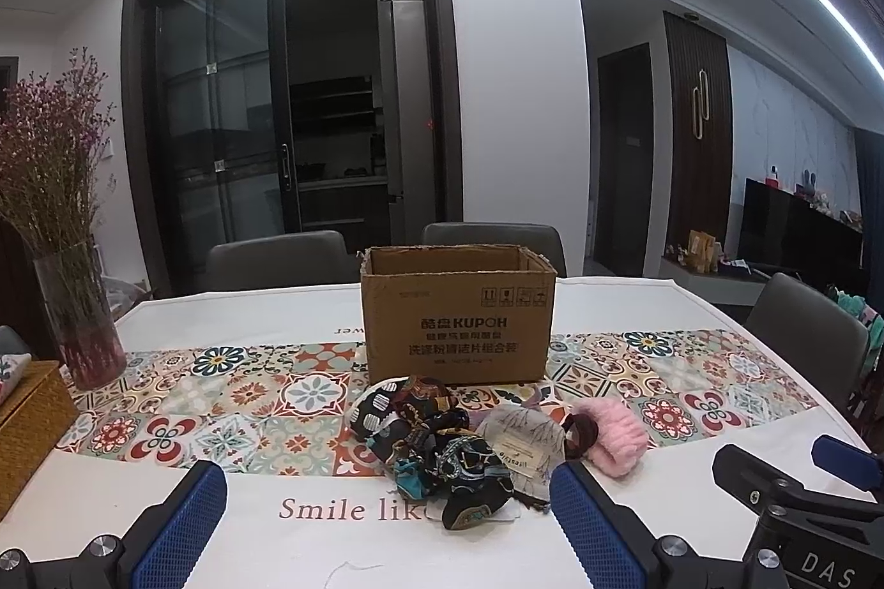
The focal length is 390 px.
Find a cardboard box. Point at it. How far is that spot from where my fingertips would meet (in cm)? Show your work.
Where the fingertips would meet: at (387, 454), depth: about 13.1 cm
Cardboard box: at (450, 314), depth: about 45.2 cm
Forward = object depth - fingertip depth = 45.2 - 13.1 = 32.1 cm
Right of the fingertips: about 7.3 cm
Down from the fingertips: about -7.9 cm
Total distance = sqrt(forward^2 + right^2 + down^2) = sqrt(32.1^2 + 7.3^2 + (-7.9)^2) = 33.9 cm
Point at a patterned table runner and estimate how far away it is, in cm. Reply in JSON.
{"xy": [262, 409], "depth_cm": 48.2}
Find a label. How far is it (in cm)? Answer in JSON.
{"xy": [518, 455], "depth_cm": 34.6}
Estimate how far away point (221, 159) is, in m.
1.571
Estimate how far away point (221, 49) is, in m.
1.292
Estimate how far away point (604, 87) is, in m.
2.703
